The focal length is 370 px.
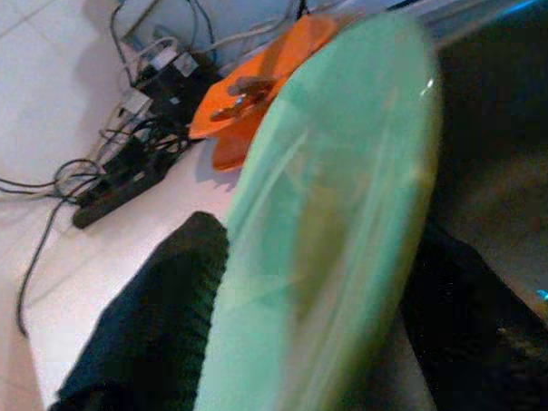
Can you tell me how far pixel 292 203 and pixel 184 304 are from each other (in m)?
0.110

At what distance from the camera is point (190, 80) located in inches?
27.28

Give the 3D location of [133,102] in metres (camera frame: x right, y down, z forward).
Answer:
(-0.276, -0.202, 0.713)

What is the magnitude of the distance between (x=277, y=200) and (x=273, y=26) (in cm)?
46.2

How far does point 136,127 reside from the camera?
0.685 meters

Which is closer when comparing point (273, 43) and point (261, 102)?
point (261, 102)

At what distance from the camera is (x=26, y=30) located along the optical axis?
2.389 feet

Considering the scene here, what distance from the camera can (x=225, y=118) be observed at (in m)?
0.328

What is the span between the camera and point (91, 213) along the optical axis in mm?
661

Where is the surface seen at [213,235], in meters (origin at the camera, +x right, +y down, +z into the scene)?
(-0.014, 0.007, 0.087)

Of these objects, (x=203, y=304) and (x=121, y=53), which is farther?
(x=121, y=53)

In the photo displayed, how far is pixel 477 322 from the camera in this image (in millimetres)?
62

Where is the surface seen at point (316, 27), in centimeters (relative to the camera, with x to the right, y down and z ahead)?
(4.6, -19.4, 39.1)

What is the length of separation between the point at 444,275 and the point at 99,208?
674 mm

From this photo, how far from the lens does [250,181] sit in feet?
0.751

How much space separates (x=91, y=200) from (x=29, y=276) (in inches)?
6.31

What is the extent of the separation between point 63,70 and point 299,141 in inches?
30.71

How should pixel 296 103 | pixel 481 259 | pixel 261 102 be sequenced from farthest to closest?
pixel 261 102, pixel 296 103, pixel 481 259

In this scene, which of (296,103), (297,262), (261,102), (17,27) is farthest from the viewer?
(17,27)

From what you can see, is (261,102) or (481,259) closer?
(481,259)

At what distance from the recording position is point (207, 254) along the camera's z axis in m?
0.079

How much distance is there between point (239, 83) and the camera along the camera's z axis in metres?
0.290
